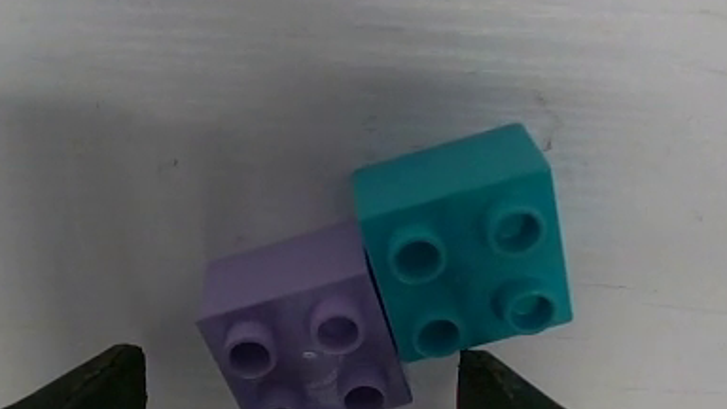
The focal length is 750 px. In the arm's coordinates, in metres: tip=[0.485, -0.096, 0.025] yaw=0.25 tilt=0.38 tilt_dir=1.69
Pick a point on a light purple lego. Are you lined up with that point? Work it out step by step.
Light purple lego: pixel (305, 356)
Where the gripper would land: (297, 365)
Offset right in the image ≈ 0.002 m
Offset up in the image ≈ 0.011 m
Image right, in the arm's axes = (cos(yaw), sin(yaw)) = (cos(0.25), sin(0.25)) = (0.969, 0.247)
Image up, in the arm's axes = (-sin(yaw), cos(yaw)) = (-0.247, 0.969)
Move = offset right × image right + offset up × image up = 0.002 × (0.969, 0.247) + 0.011 × (-0.247, 0.969) = (-0.001, 0.011) m
Target = tip + move = (0.485, -0.096) + (-0.001, 0.011) = (0.484, -0.085) m
Length of the move = √((-0.001)² + 0.011²) = 0.011 m
Lined up (within 0.02 m)? 0.011 < 0.02, so yes
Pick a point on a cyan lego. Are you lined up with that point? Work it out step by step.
Cyan lego: pixel (461, 241)
Where the gripper would land: (297, 365)
Offset right in the image ≈ 0.027 m
Offset up in the image ≈ 0.033 m
Image right, in the arm's axes = (cos(yaw), sin(yaw)) = (cos(0.25), sin(0.25)) = (0.969, 0.247)
Image up, in the arm's axes = (-sin(yaw), cos(yaw)) = (-0.247, 0.969)
Move = offset right × image right + offset up × image up = 0.027 × (0.969, 0.247) + 0.033 × (-0.247, 0.969) = (0.018, 0.039) m
Target = tip + move = (0.485, -0.096) + (0.018, 0.039) = (0.503, -0.057) m
Length of the move = √(0.018² + 0.039²) = 0.043 m
Lined up (within 0.02 m)? 0.043 ≥ 0.02, so no
